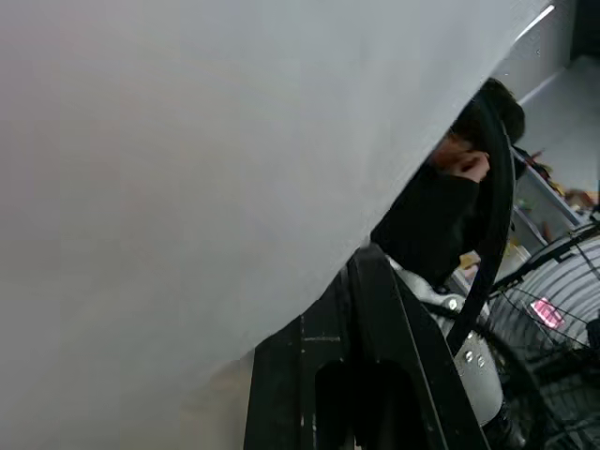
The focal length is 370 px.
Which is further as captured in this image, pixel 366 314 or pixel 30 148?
pixel 30 148

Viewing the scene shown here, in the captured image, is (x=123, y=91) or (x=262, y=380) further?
(x=123, y=91)

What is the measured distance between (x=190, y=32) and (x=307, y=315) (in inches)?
4.31

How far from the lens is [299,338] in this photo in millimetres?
65

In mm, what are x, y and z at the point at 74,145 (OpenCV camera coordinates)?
(-73, -27, 119)

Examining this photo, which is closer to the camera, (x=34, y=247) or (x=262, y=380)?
(x=262, y=380)

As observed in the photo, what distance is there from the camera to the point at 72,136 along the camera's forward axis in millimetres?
119

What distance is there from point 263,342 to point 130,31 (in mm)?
115

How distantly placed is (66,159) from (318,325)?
10.3 cm

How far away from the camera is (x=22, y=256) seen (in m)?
0.121

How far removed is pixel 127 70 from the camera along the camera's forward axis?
0.121 meters

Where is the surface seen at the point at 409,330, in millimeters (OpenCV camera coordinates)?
(20, 19, 67)

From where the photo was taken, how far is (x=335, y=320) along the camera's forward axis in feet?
0.218

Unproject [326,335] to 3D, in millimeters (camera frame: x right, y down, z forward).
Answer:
(5, 19, 65)

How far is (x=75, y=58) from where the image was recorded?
0.118m

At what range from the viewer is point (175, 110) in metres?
0.124

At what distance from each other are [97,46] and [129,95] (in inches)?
0.75

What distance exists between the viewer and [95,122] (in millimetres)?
120

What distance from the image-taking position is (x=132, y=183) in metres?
0.123

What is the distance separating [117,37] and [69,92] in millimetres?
24
